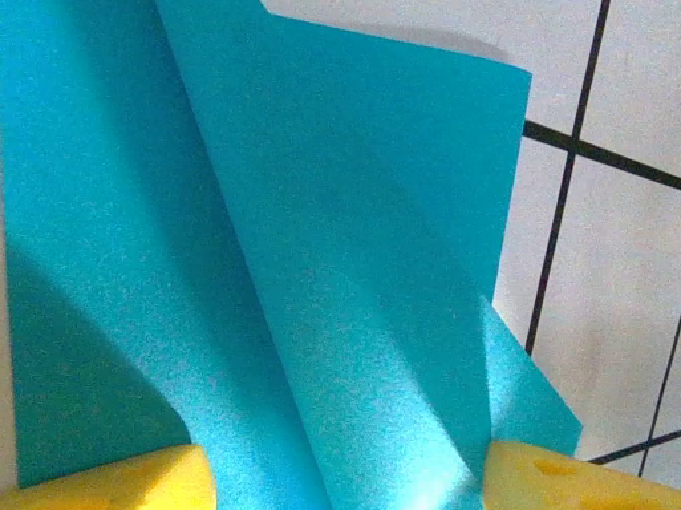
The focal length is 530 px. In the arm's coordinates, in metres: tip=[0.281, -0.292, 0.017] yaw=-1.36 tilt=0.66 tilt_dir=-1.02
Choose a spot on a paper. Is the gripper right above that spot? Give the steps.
Paper: pixel (353, 157)
Spot straight below the gripper: (339, 465)
Gap right in the image ~ 0.003 m
Gap up in the image ~ 0.054 m
Image right, in the arm's axes = (cos(yaw), sin(yaw)) = (cos(-1.36), sin(-1.36)) = (0.209, -0.978)
Image up, in the arm's axes = (-sin(yaw), cos(yaw)) = (0.978, 0.209)
Move = gap right * image right + gap up * image up = 0.003 * (0.209, -0.978) + 0.054 * (0.978, 0.209) = (0.053, 0.008) m
Goal = tip + move = (0.281, -0.292) + (0.053, 0.008) = (0.334, -0.284) m
Distance to move = sqrt(0.053**2 + 0.008**2) = 0.054 m
Lined up (within 0.02 m)? 0.054 >= 0.02, so no
